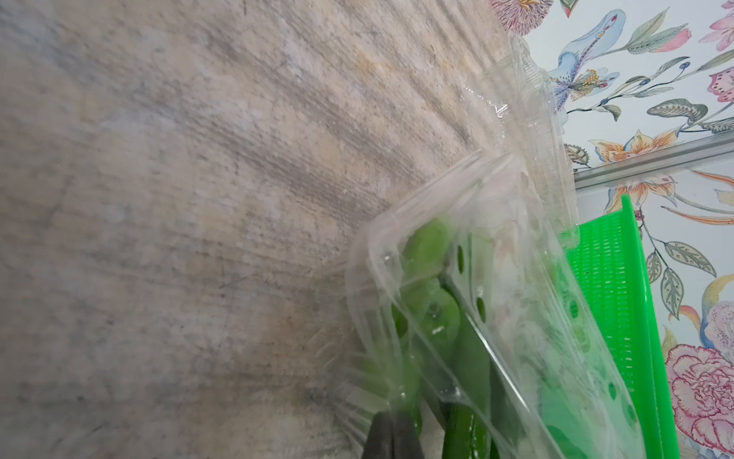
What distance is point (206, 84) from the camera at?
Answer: 12.6cm
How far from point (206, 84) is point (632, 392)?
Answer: 35.1cm
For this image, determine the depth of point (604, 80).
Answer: 50.2cm
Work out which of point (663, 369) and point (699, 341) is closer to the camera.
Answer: point (663, 369)
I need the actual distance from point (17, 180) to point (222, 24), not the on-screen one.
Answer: 8.4cm
